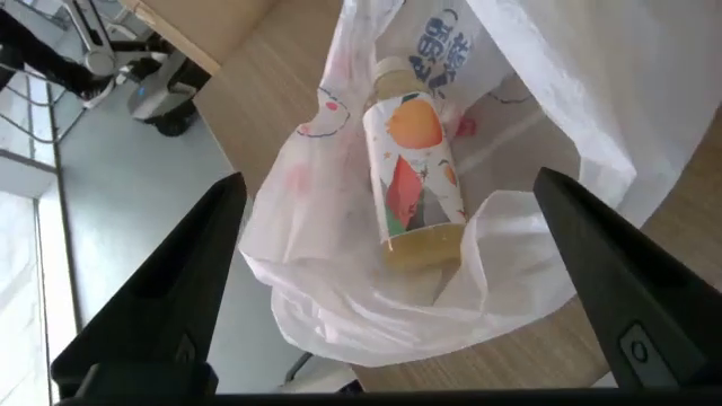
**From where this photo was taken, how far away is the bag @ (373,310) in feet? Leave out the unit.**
0.6

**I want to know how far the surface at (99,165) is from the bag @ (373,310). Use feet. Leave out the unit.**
8.5

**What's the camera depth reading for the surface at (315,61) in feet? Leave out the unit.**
1.4

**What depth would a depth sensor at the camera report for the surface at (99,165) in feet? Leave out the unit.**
7.2

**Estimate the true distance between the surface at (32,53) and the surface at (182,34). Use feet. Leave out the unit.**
8.5

